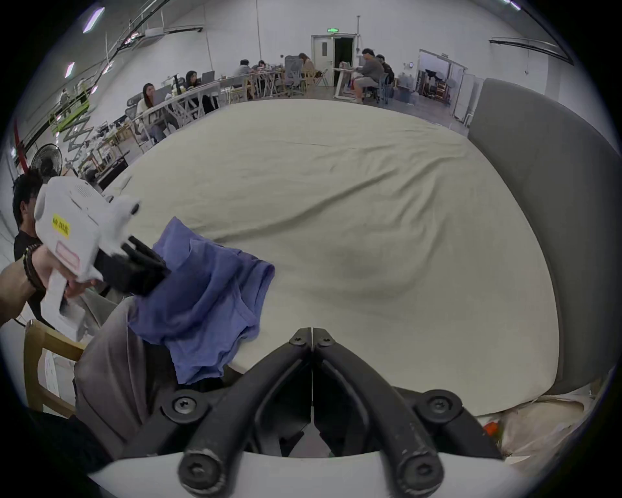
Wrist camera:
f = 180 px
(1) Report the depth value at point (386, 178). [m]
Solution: 0.412 metres
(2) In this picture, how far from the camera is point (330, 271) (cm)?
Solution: 27.3 centimetres
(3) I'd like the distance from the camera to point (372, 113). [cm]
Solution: 83.5 centimetres
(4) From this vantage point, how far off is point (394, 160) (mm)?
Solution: 472 millimetres
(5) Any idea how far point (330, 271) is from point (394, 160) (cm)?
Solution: 41.8 centimetres
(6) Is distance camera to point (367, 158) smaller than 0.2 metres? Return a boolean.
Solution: False
